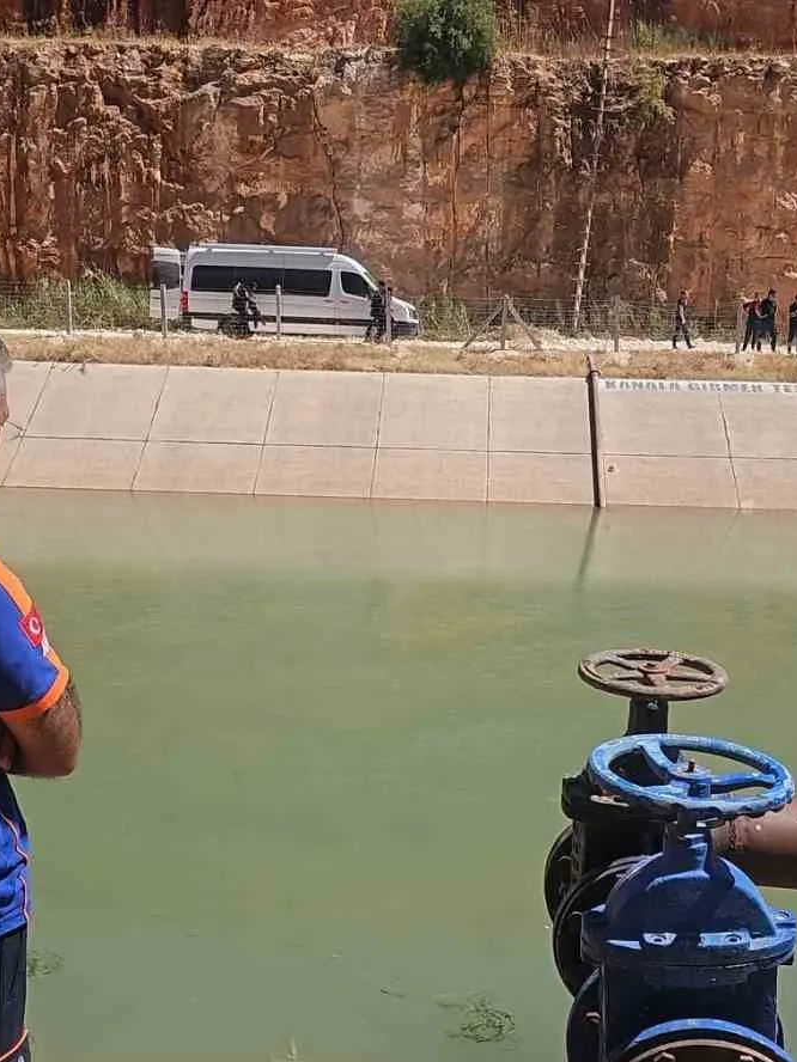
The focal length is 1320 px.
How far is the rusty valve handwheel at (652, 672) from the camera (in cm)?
341.6
